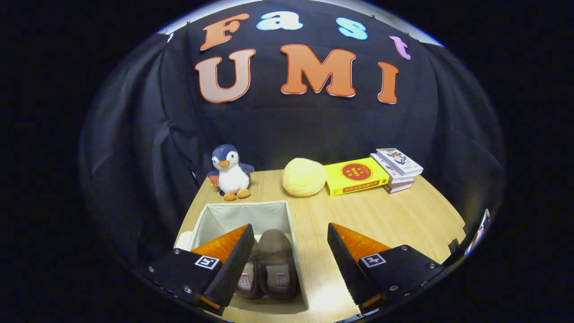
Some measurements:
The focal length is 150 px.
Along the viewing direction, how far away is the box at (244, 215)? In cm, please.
Roughly 31.0 centimeters from the viewpoint.

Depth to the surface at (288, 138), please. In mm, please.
Depth: 735 millimeters.

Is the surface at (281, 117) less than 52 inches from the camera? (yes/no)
Yes.

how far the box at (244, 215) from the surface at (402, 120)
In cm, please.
About 101.7 centimeters.

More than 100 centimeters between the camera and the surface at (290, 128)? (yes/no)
No.

